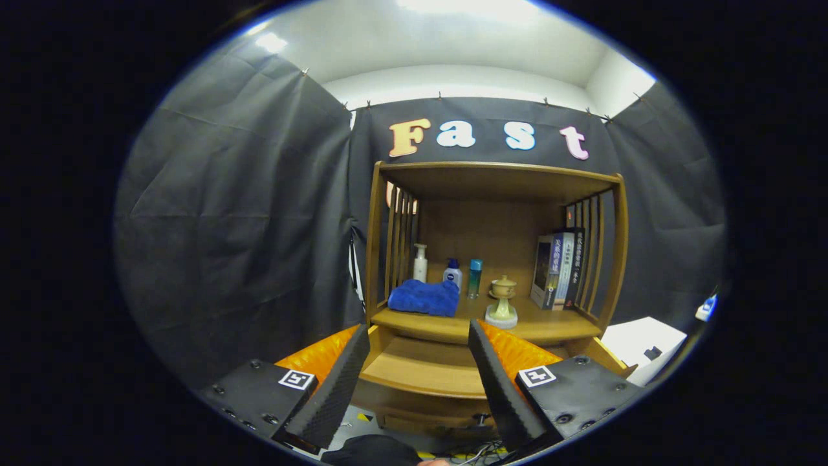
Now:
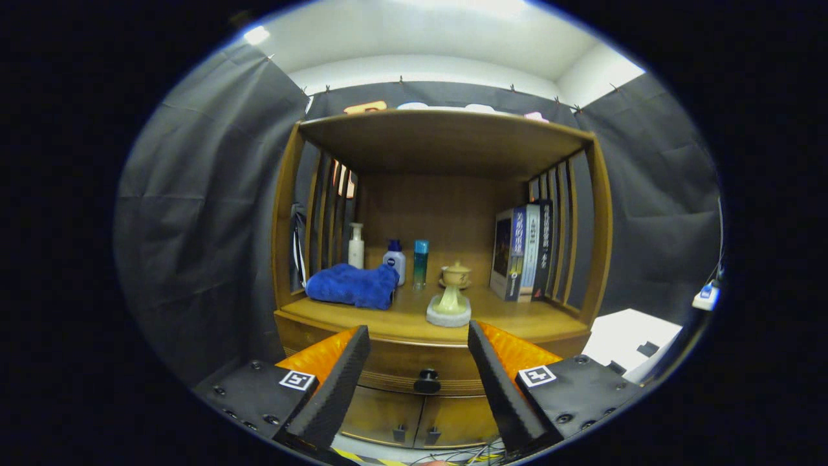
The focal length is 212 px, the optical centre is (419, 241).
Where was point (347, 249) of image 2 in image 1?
[413, 266]
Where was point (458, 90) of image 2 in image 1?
[496, 105]
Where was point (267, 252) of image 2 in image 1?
[325, 262]
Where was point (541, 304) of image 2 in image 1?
[571, 312]
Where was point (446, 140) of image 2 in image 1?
[501, 181]
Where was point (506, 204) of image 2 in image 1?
[547, 225]
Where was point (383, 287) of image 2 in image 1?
[452, 300]
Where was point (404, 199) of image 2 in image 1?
[461, 222]
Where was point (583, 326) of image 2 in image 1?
[599, 331]
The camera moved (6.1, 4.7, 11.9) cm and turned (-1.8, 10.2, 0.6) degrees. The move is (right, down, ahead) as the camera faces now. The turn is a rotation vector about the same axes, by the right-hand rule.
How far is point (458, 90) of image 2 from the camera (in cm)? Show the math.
Match in image 1: (496, 105)
Lens distortion: too large to triangulate
Depth ≈ 115.9 cm
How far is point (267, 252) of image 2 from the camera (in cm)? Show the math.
Match in image 1: (325, 262)
Lens distortion: too large to triangulate
Depth ≈ 87.7 cm
